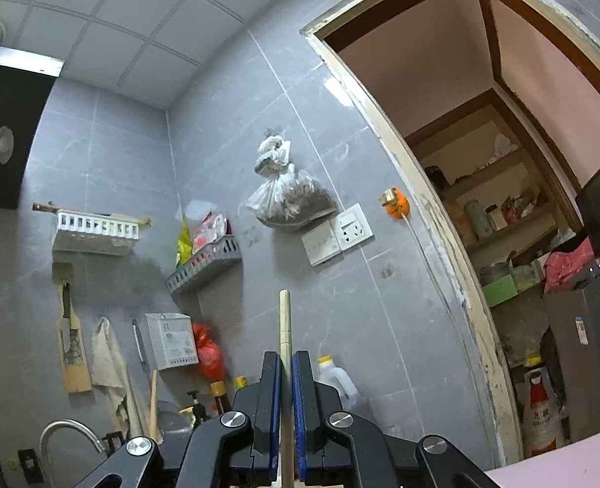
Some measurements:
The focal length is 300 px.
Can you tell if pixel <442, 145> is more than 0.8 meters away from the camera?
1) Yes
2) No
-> 1
